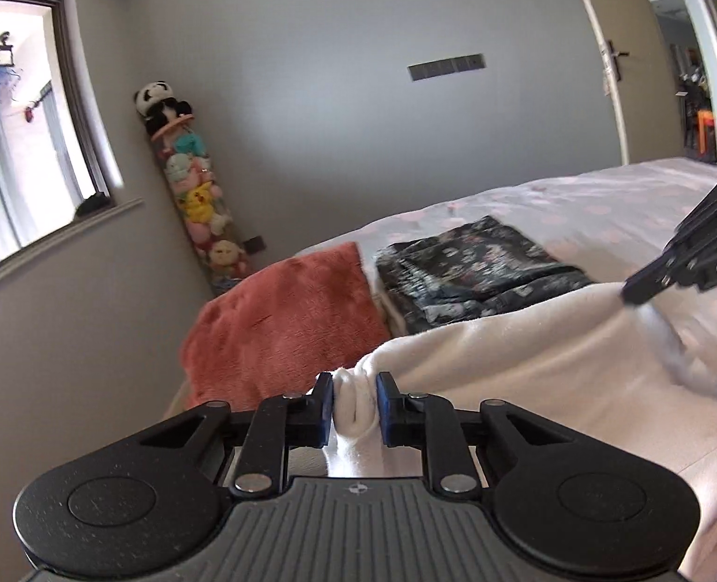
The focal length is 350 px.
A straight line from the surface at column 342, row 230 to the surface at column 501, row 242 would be 1.56 m long.
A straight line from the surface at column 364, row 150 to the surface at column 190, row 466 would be 1.89 m long.
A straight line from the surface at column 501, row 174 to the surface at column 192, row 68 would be 1.88 m long.
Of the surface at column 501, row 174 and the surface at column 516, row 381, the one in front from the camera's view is the surface at column 516, row 381.
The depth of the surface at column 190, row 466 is 0.06 m.
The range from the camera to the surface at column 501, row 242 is 0.47 m.
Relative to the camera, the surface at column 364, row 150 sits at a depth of 1.78 m.
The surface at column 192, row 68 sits 1.53 m from the camera.
